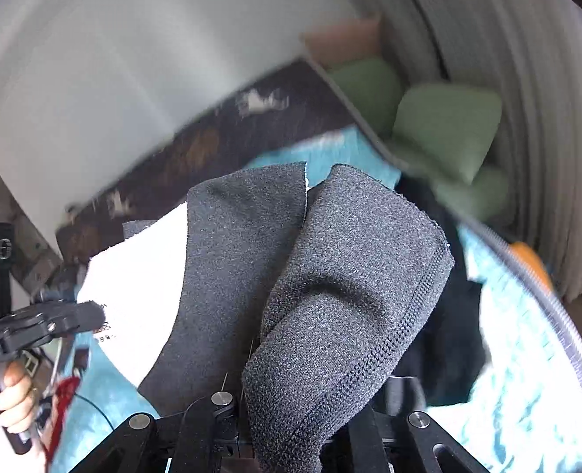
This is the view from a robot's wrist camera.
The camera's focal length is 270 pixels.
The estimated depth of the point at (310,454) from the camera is 2.3 inches.
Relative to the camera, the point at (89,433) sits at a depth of 12.6 inches.
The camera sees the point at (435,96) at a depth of 29.0 inches.
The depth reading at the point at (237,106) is 47.7 inches.
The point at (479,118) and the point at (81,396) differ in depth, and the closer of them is the point at (81,396).
